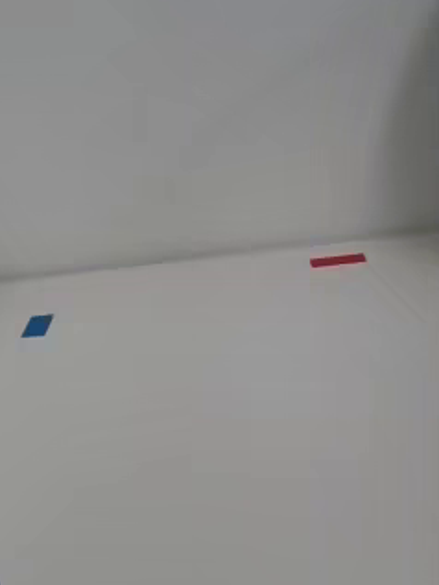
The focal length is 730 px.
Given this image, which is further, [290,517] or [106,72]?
[106,72]

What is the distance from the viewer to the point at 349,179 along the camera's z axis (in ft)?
2.047

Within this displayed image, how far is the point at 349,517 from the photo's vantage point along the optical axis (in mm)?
324

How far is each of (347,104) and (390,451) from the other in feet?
1.076

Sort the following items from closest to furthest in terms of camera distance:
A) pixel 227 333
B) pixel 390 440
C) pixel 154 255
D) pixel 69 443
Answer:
pixel 390 440 < pixel 69 443 < pixel 227 333 < pixel 154 255

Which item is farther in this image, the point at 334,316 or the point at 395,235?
the point at 395,235

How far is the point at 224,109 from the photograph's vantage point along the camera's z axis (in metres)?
0.602

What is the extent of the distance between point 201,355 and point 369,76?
0.266m

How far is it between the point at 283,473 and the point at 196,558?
70 mm

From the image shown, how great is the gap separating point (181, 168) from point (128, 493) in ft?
1.082

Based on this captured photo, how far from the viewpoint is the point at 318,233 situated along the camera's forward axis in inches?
25.41

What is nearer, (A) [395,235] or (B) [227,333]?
(B) [227,333]

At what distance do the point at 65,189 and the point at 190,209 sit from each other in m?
0.105

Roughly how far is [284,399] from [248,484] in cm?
8.1

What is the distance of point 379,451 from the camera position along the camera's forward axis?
1.207ft

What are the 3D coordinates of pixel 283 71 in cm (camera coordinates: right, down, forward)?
(5.1, -17.1, 58.8)

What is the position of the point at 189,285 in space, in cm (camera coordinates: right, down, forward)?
(-2.4, -0.5, 61.0)

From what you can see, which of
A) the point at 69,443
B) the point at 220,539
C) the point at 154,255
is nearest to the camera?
the point at 220,539

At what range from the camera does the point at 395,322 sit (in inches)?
19.71

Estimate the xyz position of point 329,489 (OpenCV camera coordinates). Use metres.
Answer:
(0.054, 0.097, 0.345)

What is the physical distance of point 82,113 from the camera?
0.606 meters

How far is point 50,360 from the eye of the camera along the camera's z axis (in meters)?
0.519

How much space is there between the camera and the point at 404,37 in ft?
1.887
